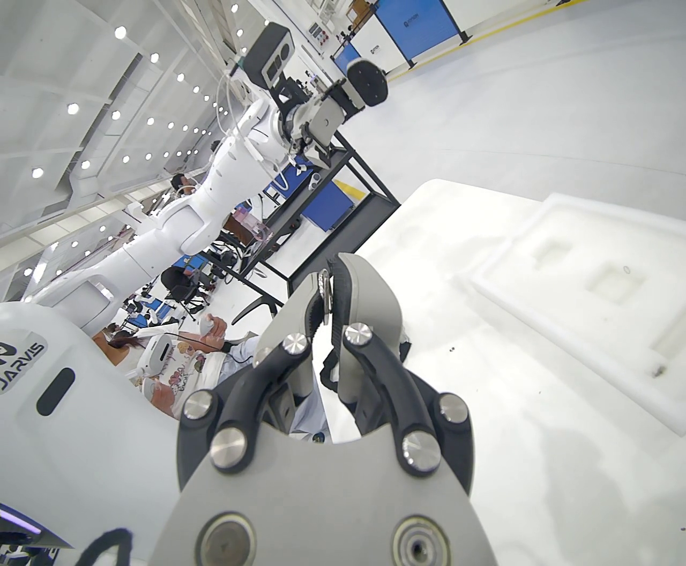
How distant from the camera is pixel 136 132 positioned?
488.1 cm

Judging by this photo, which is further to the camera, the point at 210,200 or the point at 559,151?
the point at 559,151

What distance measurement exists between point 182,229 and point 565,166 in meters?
1.588

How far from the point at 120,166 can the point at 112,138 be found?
0.733 m

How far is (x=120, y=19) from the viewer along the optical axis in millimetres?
3046

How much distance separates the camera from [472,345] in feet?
1.331

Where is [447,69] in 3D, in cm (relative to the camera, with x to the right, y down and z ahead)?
(133.1, -230.9, 281.2)

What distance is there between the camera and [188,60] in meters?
4.796

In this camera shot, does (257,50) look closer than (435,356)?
Yes

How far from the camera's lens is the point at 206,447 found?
0.200ft

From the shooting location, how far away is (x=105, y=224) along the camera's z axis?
4.915 metres

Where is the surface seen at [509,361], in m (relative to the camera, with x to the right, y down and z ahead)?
(0.255, 0.132, 0.354)

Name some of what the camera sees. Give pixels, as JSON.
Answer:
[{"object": "key", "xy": [323, 283]}]

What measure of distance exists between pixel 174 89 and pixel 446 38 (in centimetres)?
500.3

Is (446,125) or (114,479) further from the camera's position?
(446,125)

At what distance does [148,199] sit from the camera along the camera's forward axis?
17.454 feet

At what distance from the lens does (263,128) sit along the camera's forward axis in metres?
0.439

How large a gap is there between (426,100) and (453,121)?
0.940 m
